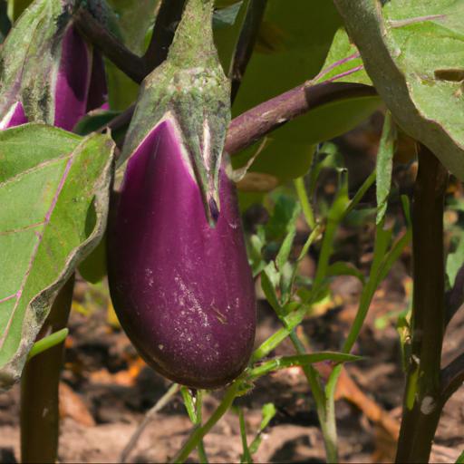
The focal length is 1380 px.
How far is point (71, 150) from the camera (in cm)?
70.1
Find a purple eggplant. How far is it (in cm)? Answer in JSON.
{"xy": [180, 267], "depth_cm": 68.4}
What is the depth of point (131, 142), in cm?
69.5
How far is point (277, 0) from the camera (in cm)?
90.5
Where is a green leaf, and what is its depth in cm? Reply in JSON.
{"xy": [385, 166], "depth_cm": 73.6}
